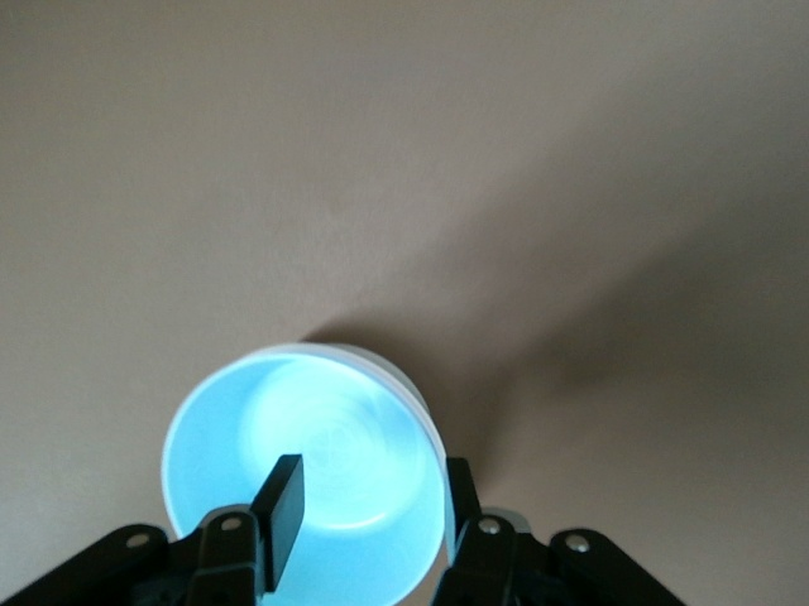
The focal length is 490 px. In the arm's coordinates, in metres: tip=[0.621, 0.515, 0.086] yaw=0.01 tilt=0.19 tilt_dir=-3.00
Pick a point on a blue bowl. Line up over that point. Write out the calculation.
Blue bowl: at (333, 404)
Spot straight below the gripper: (406, 418)
Error right in the image ≈ -0.035 m
Error up in the image ≈ 0.004 m
Image right, in the arm's axes = (cos(yaw), sin(yaw)) = (cos(0.01), sin(0.01)) = (1.000, 0.010)
Image up, in the arm's axes = (-sin(yaw), cos(yaw)) = (-0.010, 1.000)
Move = error right · image right + error up · image up = -0.035 · (1.000, 0.010) + 0.004 · (-0.010, 1.000) = (-0.035, 0.004) m
Goal = tip + move = (0.621, 0.515) + (-0.035, 0.004) = (0.586, 0.519) m
Distance to move = √((-0.035)² + 0.004²) = 0.035 m
Lined up before the move (within 0.02 m)? 0.035 ≥ 0.02, so no
